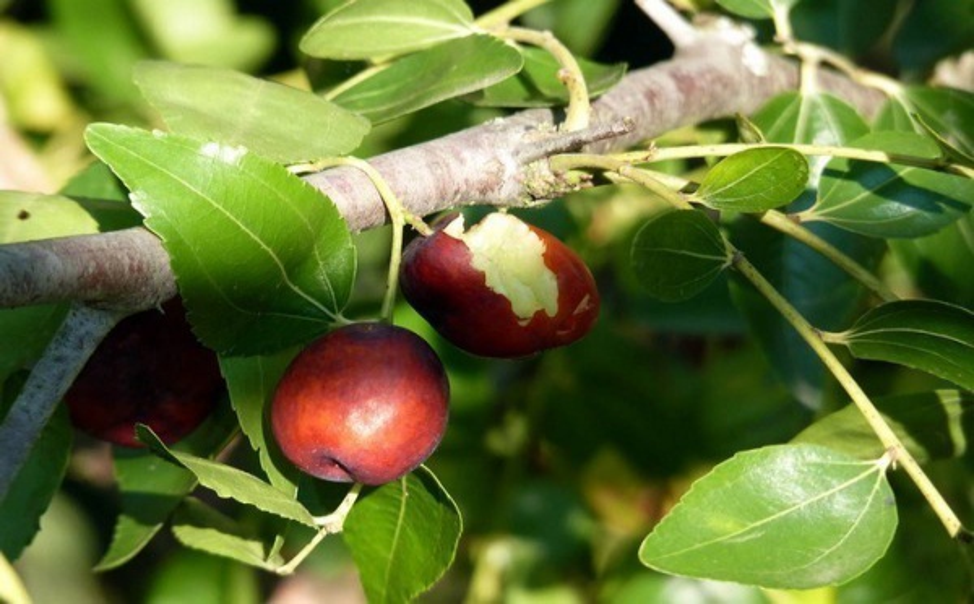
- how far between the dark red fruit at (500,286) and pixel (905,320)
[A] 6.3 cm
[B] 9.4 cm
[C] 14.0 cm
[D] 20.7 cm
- A
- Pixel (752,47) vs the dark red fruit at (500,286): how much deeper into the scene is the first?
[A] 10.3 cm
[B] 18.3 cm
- A
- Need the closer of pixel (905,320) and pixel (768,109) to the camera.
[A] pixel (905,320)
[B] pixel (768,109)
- A
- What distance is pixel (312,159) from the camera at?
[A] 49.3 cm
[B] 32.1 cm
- B
